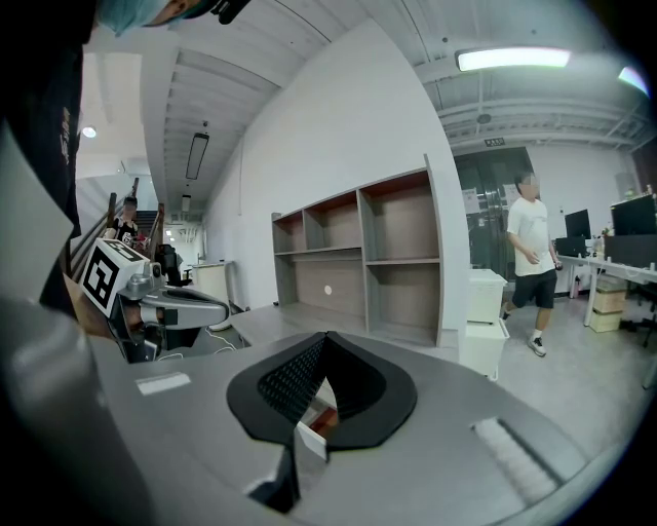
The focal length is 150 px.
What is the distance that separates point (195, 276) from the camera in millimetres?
1375

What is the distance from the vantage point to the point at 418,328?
1.689 ft

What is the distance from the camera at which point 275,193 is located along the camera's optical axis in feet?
3.67

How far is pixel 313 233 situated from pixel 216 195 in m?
3.06

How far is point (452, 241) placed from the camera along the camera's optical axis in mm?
451

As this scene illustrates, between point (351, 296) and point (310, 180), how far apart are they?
697 millimetres

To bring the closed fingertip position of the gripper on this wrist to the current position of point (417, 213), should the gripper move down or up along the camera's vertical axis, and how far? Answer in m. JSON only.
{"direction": "up", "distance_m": 0.219}

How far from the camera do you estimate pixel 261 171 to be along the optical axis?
50.09 inches

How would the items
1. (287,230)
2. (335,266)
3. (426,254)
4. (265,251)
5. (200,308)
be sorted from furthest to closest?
(265,251)
(287,230)
(335,266)
(426,254)
(200,308)

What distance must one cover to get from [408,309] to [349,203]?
0.53m

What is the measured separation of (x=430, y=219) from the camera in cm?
49.1

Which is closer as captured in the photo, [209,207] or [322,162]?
[322,162]

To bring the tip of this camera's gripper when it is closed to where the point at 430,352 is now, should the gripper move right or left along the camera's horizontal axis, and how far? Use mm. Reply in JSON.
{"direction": "right", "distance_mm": 303}

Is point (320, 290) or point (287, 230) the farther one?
point (287, 230)

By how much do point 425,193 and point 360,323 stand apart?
58.0 cm

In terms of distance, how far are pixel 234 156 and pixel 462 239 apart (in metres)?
2.76

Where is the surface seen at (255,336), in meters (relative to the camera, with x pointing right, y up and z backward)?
(-0.300, -0.319, -0.556)

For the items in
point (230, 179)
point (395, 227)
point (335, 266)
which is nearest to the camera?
point (395, 227)

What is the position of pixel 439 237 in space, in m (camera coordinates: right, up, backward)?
(0.313, 0.057, -0.382)

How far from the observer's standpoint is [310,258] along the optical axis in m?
0.89

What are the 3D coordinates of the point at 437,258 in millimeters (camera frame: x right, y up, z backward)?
(312, -1, -391)

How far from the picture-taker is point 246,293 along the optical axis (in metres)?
1.61

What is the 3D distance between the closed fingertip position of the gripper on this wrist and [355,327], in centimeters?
56.0

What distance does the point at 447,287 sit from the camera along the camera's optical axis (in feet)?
1.53

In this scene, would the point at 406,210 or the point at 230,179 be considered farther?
the point at 230,179

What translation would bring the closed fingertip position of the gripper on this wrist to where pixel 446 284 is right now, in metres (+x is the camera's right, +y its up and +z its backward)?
(0.422, -0.040, -0.363)

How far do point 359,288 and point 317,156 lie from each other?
30.44 inches
